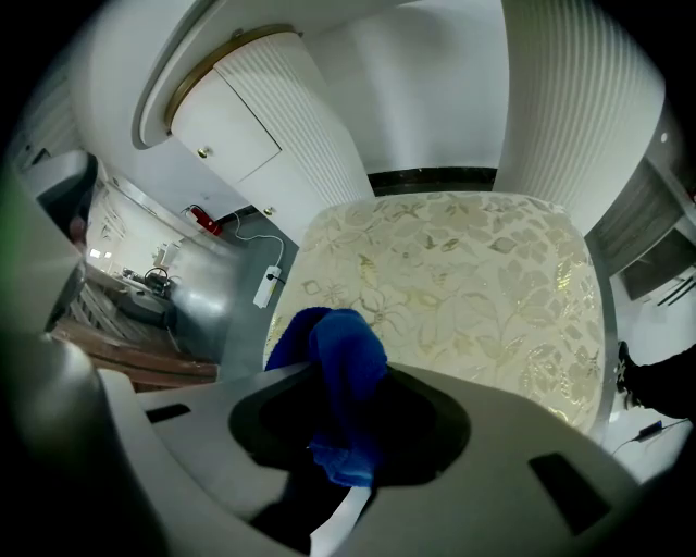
Find the depth of point x=480, y=174. (in m)
Roughly 0.553 meters from the viewpoint.

Find the depth of point x=400, y=146. (in m)
Roughly 0.565 meters from the viewpoint.

Find the depth of point x=387, y=151. (in m)
Roughly 0.603 meters from the viewpoint.

